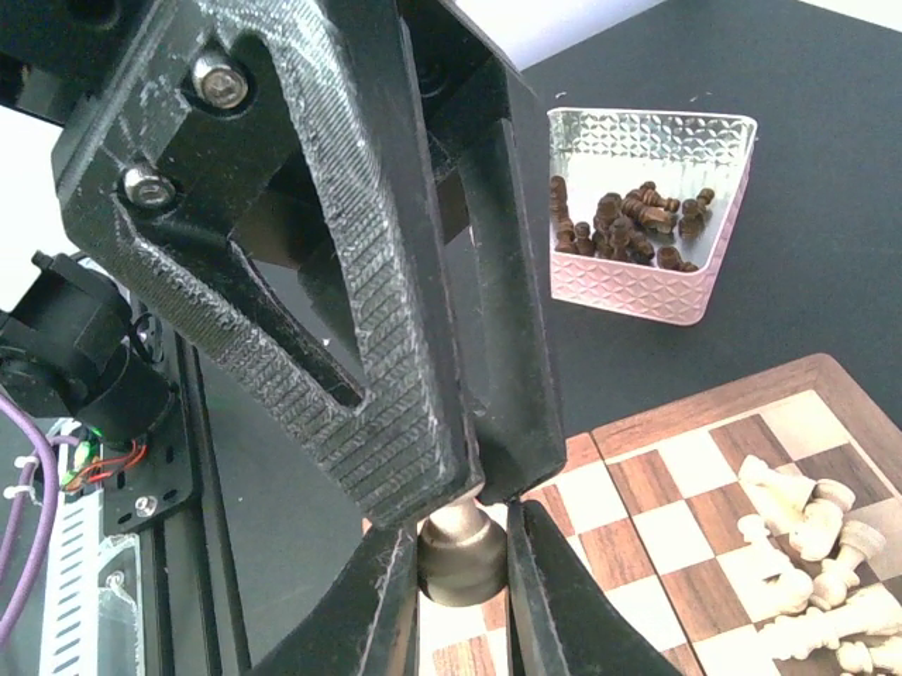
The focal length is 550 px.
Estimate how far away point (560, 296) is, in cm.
41.4
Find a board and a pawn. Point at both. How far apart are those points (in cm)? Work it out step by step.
Board: at (646, 500), depth ≈ 28.8 cm
Pawn: at (863, 541), depth ≈ 24.0 cm
Difference in the image plane ≈ 7.9 cm
Depth difference = 28.8 - 24.0 = 4.8 cm
Distance = √(difference in the image plane² + depth difference²) = √(7.9² + 4.8²) = 9.2 cm
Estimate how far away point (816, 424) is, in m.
0.290
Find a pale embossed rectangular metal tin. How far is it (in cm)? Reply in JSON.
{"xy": [606, 148], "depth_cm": 49.7}
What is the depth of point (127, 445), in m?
0.419
